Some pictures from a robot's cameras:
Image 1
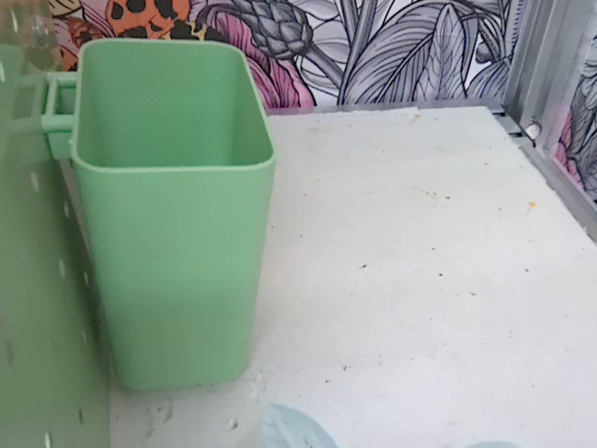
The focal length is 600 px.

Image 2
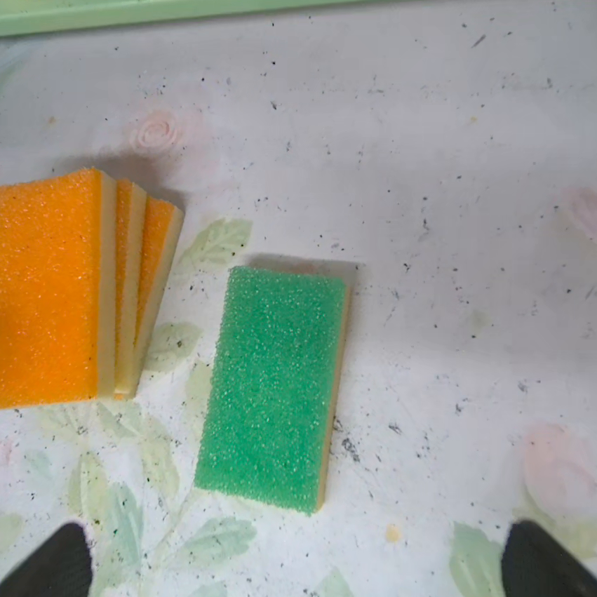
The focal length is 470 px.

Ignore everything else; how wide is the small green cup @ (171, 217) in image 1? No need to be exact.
0.06 m

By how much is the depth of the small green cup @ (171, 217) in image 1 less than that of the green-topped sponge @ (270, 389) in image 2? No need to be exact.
0.05 m

